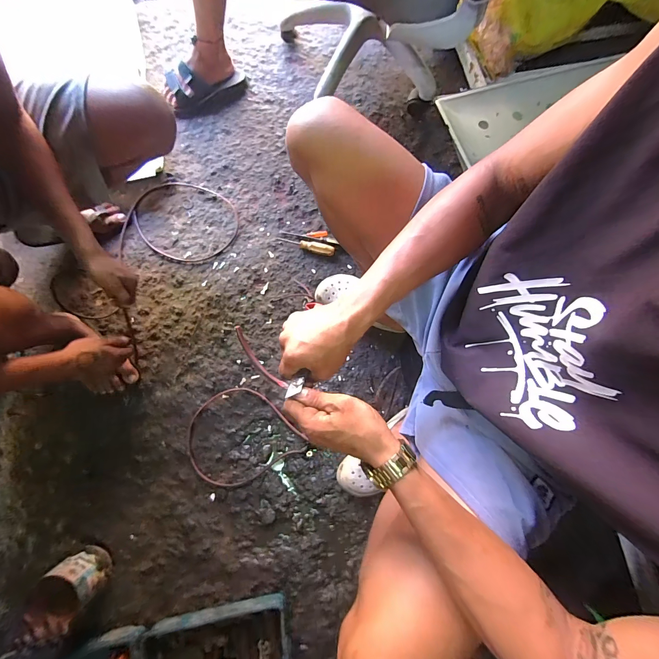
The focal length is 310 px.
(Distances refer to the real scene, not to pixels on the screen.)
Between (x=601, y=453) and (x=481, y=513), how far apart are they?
0.642ft

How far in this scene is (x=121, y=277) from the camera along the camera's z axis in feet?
2.058

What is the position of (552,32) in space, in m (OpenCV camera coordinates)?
(0.572, -0.761, 0.801)

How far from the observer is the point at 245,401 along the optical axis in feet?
2.576

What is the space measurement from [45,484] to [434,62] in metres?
1.535

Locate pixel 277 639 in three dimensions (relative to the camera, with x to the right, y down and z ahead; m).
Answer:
(-0.111, 0.661, 0.666)

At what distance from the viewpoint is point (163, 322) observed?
2.673ft

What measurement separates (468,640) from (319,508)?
1.608 ft

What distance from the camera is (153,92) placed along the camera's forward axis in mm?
554

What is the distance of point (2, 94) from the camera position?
480 millimetres

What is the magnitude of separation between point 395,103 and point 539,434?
3.378ft

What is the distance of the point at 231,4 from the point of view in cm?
105.3

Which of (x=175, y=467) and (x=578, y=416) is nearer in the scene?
(x=578, y=416)

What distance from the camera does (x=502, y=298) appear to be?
335 millimetres

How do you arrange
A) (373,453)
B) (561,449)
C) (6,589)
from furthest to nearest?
1. (6,589)
2. (373,453)
3. (561,449)

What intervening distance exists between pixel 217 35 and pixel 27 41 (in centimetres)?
70.5

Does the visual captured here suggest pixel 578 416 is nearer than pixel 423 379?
Yes

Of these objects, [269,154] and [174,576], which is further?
[269,154]

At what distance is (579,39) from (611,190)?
1.177 metres

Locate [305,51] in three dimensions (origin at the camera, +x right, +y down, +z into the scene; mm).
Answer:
(-77, -886, 994)

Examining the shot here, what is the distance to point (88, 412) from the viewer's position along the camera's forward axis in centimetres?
79.2

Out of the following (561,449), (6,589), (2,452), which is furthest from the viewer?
(2,452)

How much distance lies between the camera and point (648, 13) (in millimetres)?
812
